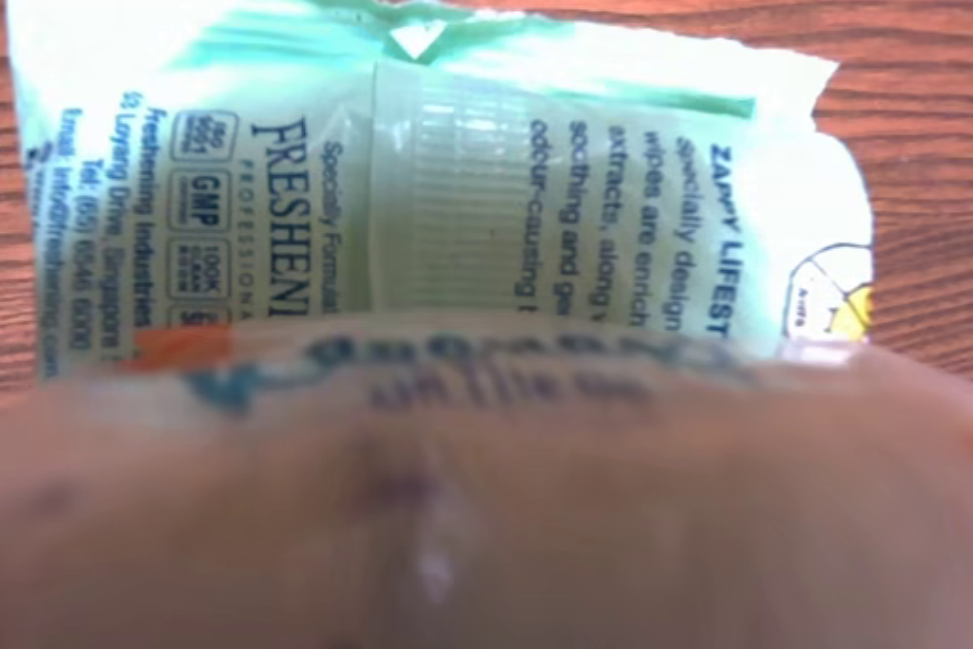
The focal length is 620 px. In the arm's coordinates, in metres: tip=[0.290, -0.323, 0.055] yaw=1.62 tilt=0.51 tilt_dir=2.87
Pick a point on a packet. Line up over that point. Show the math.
Packet: pixel (194, 71)
Spot straight below the gripper: (408, 449)
Offset right in the picture ≈ -0.043 m
Offset up in the picture ≈ 0.075 m
Picture right, in the arm's axes = (cos(yaw), sin(yaw)) = (cos(1.62), sin(1.62)) = (-0.049, 0.999)
Picture up, in the arm's axes = (-sin(yaw), cos(yaw)) = (-0.999, -0.049)
Move = offset right * picture right + offset up * picture up = -0.043 * (-0.049, 0.999) + 0.075 * (-0.999, -0.049) = (-0.073, -0.047) m
Target = tip + move = (0.290, -0.323) + (-0.073, -0.047) = (0.217, -0.370) m
Length of the move = sqrt((-0.073)^2 + (-0.047)^2) = 0.087 m
Lined up before the move (within 0.02 m)? 0.087 >= 0.02, so no
